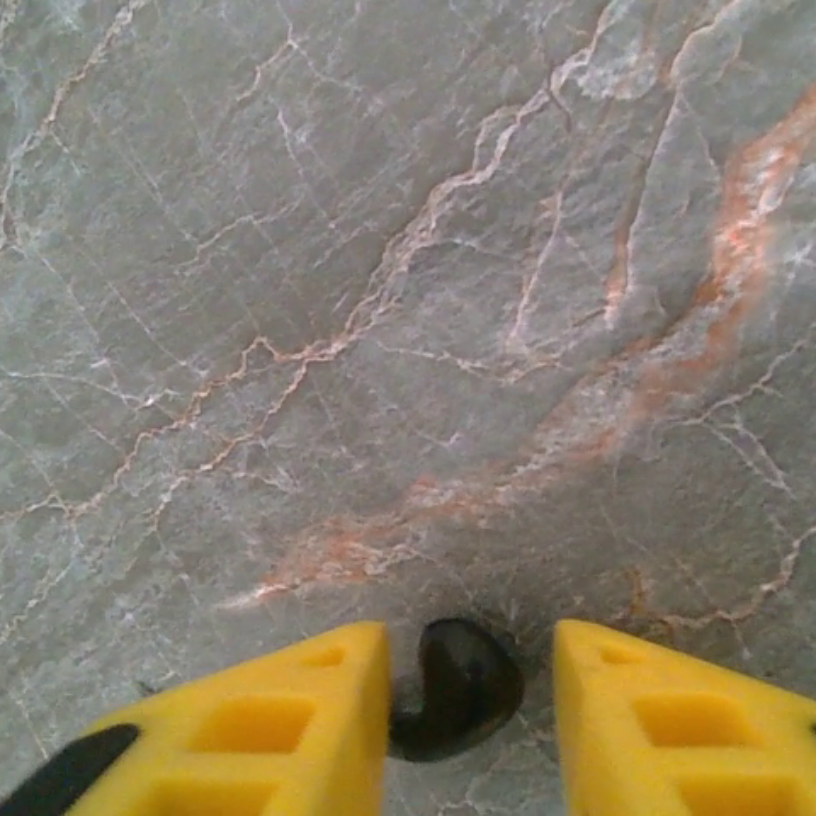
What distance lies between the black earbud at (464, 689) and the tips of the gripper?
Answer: 0.005 m
